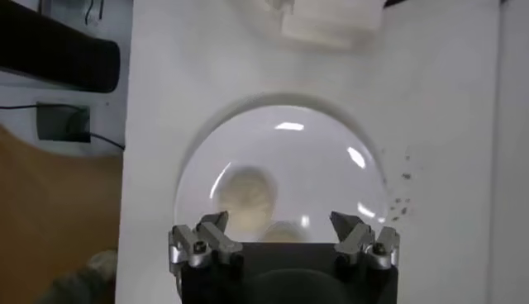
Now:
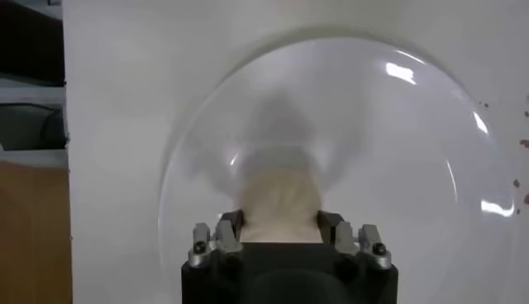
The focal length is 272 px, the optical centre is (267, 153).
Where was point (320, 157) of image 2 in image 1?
[277, 174]
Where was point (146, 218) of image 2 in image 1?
[166, 201]
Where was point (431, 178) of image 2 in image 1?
[345, 194]
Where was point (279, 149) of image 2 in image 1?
[252, 167]
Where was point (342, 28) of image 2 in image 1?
[299, 96]
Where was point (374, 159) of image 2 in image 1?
[311, 178]
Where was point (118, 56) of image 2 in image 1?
[160, 100]
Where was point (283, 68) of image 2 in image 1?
[259, 120]
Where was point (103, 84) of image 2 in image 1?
[149, 117]
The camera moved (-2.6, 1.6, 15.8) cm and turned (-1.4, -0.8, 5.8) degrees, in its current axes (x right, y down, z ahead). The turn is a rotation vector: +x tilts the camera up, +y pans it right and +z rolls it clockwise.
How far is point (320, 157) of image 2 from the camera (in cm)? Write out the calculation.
Match in image 1: (277, 174)
Lens distortion: small
With the camera's turn undone = (277, 174) rotated by (1.4, 0.8, -5.8) degrees = (283, 166)
Parallax in x = 283 - 320 = -37 px
Pixels from centre = 283 - 267 = 16 px
Depth = (focal length * move right - pixels from centre * move ahead) / parallax = (272 * (-2.6) - 16 * 15.8) / (-37) = (-707.2 - 252.8) / (-37) = -960 / (-37) = 25.9 cm
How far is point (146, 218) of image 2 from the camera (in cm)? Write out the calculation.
Match in image 1: (166, 201)
Lens distortion: small
With the camera's turn undone = (166, 201) rotated by (1.4, 0.8, -5.8) degrees = (176, 204)
Parallax in x = 176 - 146 = 30 px
Pixels from centre = 176 - 267 = -91 px
Depth = (focal length * move right - pixels from centre * move ahead) / parallax = (272 * (-2.6) - (-91) * 15.8) / 30 = (-707.2 - (-1437.8)) / 30 = 730.6 / 30 = 24.4 cm
